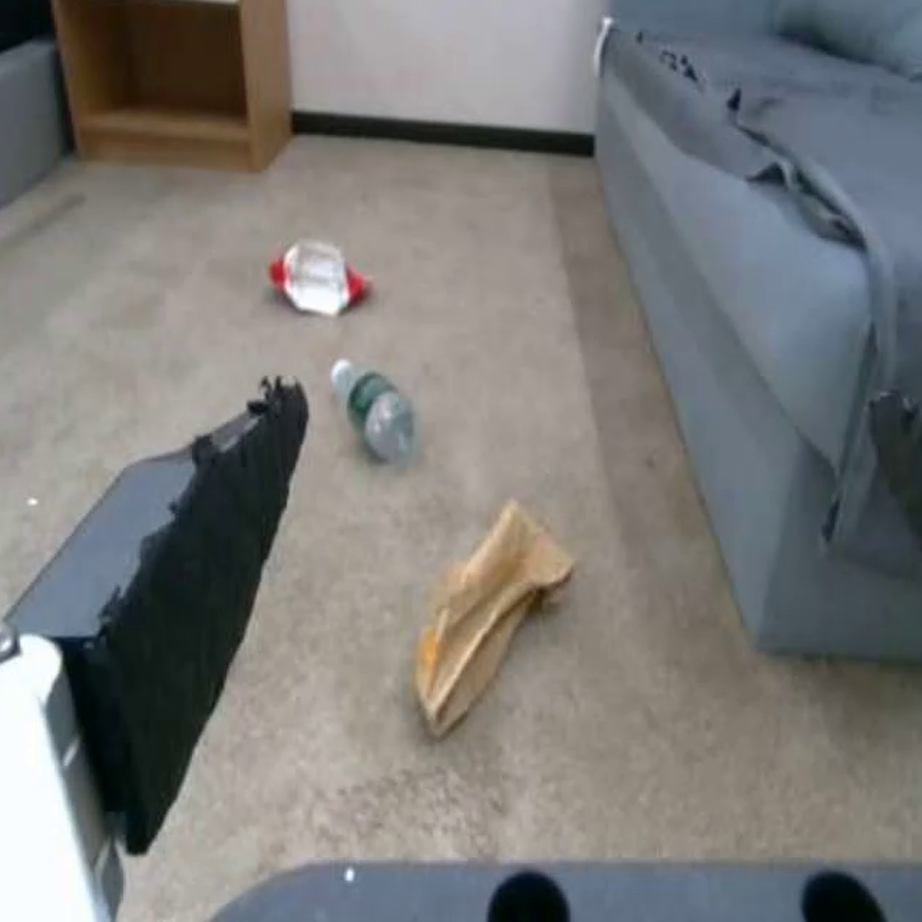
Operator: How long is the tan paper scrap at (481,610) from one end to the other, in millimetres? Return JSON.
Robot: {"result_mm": 180}
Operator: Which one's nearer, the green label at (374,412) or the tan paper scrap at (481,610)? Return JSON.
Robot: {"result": "tan paper scrap"}
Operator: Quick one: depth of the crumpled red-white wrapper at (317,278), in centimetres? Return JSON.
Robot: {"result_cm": 110.6}
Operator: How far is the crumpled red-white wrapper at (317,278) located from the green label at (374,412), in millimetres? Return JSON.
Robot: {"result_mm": 380}
